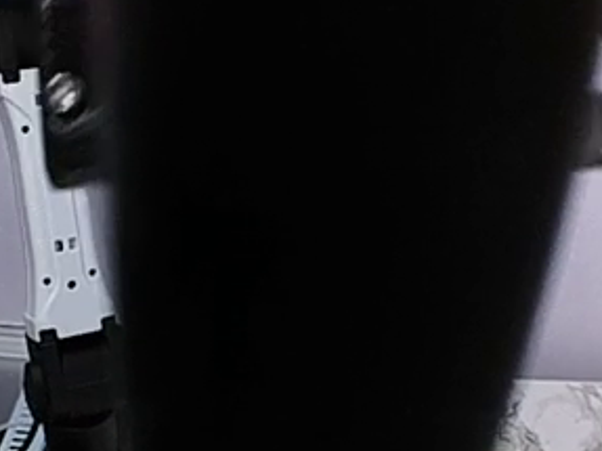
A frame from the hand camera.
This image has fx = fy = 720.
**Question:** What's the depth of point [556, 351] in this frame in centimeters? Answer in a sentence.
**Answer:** Looking through the camera, point [556, 351] is about 83.0 cm away.

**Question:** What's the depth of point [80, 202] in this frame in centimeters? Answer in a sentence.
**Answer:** Looking through the camera, point [80, 202] is about 49.3 cm away.

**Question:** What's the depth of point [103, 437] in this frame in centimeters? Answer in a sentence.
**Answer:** Looking through the camera, point [103, 437] is about 55.0 cm away.

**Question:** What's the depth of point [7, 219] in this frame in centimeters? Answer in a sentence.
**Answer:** Looking through the camera, point [7, 219] is about 71.8 cm away.

